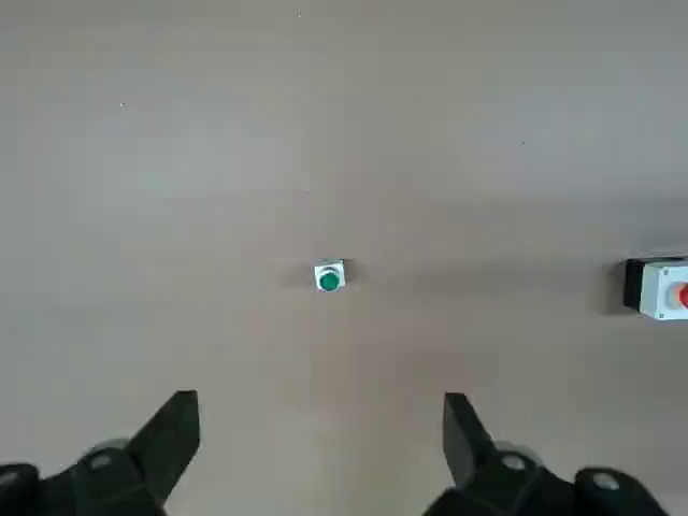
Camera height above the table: 57.6cm.
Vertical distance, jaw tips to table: 43.2cm.
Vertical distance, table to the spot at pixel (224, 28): 0.0cm.
